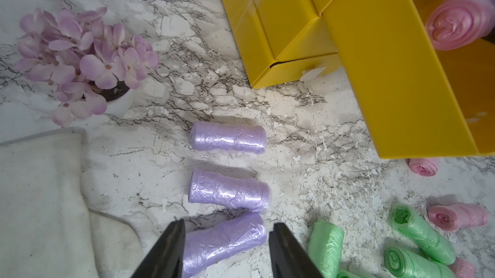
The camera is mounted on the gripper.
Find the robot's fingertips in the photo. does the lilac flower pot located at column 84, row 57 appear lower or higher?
higher
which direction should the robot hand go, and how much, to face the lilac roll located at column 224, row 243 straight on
left by 0.0 inches, down by 5.0 inches
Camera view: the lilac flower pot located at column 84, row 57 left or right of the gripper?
left
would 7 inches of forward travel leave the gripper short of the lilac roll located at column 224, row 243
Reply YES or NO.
NO
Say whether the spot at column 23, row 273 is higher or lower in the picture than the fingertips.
lower
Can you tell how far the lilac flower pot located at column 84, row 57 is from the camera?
about 5.9 inches
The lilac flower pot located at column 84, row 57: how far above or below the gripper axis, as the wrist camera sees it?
up by 2.3 inches
